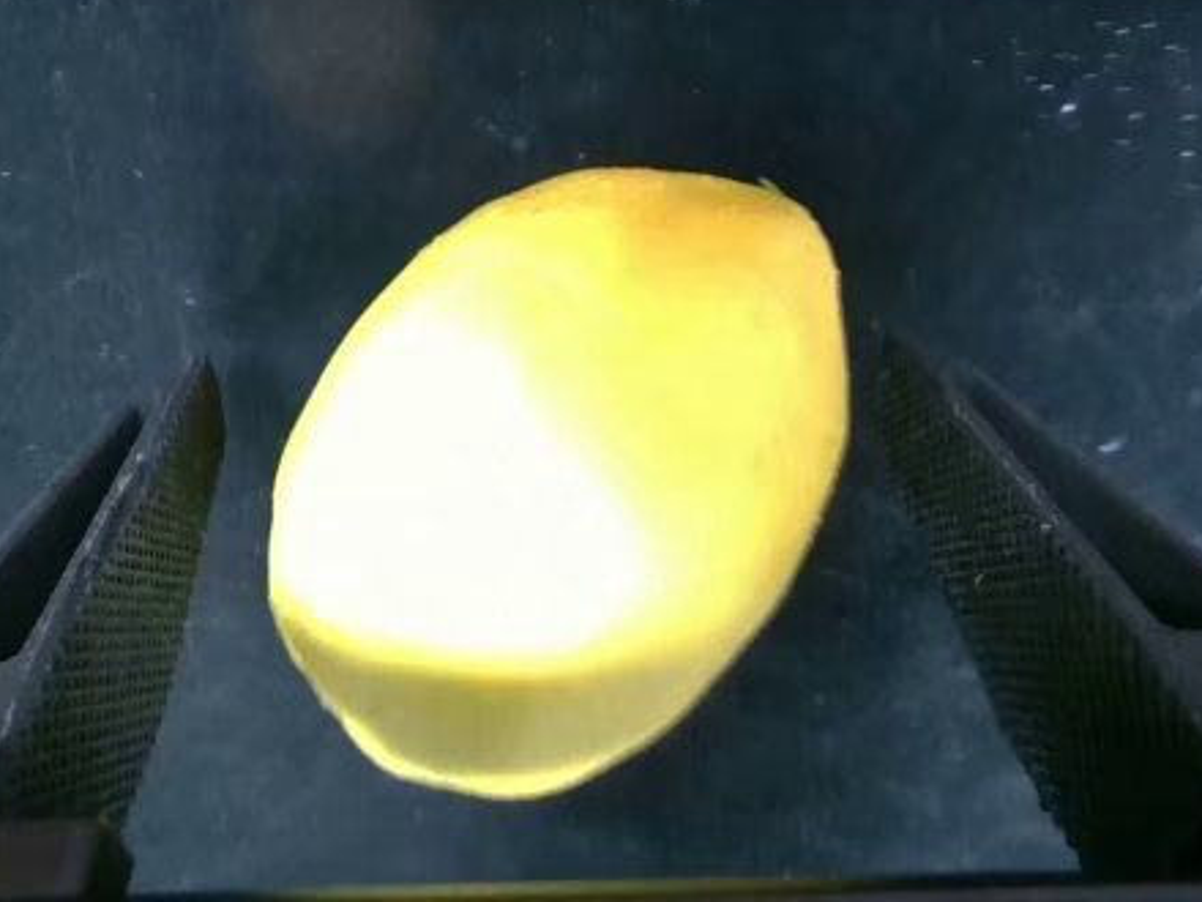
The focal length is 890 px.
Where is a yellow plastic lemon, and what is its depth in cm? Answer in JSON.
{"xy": [566, 441], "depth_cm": 8.3}
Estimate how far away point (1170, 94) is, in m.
0.131
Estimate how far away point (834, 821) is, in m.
0.195
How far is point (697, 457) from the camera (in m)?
0.084
